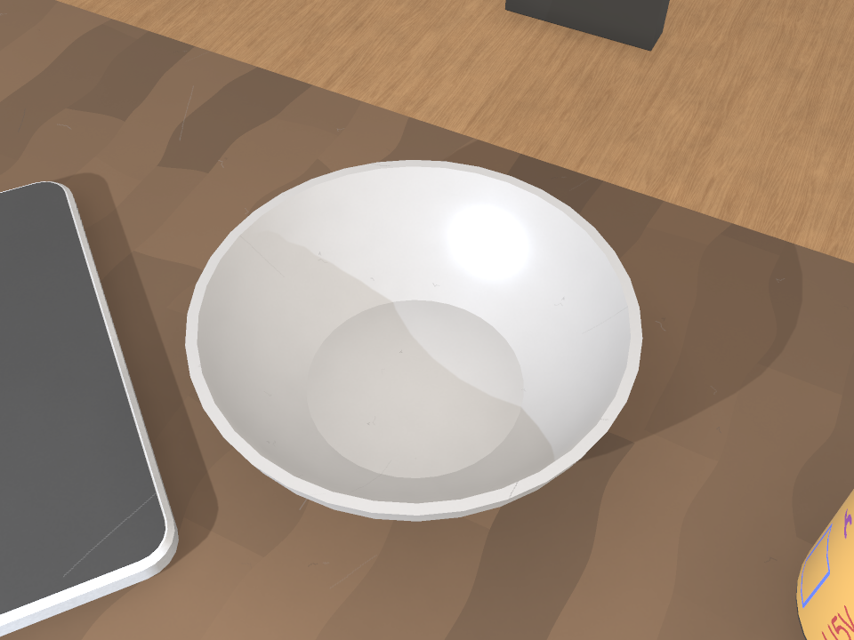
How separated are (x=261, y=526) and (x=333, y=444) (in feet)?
0.096

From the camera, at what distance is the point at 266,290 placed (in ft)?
0.908

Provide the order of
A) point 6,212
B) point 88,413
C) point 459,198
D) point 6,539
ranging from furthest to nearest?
1. point 6,212
2. point 459,198
3. point 88,413
4. point 6,539

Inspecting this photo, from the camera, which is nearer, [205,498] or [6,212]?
[205,498]

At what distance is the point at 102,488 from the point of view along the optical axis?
24.9 cm

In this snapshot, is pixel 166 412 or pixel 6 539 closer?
pixel 6 539

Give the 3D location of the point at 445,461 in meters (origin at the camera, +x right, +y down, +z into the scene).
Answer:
(0.005, 0.039, 0.259)

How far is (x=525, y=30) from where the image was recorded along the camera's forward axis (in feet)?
6.134

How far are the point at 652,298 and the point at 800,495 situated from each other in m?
0.076

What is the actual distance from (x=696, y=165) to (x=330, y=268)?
1440 millimetres

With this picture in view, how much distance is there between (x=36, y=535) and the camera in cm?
24.0

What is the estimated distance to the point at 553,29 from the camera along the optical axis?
1872 millimetres

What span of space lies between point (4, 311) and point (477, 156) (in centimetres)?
16.6

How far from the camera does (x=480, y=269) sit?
292mm

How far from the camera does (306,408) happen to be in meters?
0.269

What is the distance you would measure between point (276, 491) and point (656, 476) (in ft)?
0.341

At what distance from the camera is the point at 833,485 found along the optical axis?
259mm

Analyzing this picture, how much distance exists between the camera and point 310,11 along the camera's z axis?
191.1cm

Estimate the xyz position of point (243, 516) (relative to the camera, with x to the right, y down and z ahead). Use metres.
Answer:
(-0.049, 0.052, 0.252)

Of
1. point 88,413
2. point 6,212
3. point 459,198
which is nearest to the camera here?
point 88,413

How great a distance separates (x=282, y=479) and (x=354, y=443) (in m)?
0.046

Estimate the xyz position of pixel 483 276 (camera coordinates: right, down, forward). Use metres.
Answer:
(0.017, -0.014, 0.292)
